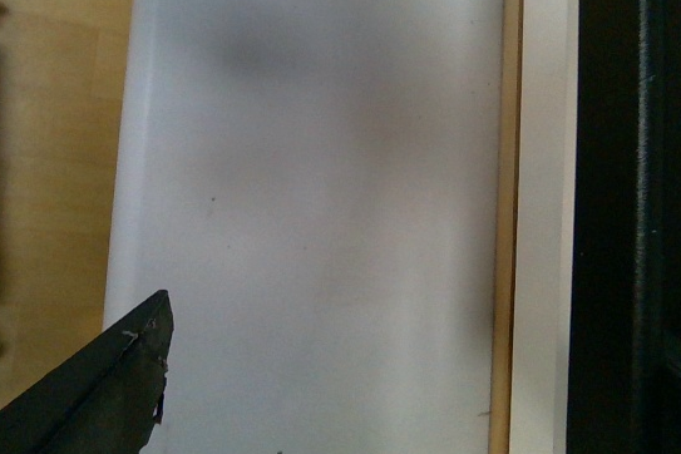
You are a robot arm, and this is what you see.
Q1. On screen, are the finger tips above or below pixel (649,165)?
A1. below

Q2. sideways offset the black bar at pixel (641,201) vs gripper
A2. right 4.5 centimeters

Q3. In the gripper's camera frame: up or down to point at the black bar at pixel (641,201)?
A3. up

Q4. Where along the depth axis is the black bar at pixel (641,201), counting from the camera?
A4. 8.3 centimeters

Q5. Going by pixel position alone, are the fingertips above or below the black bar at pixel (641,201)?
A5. below

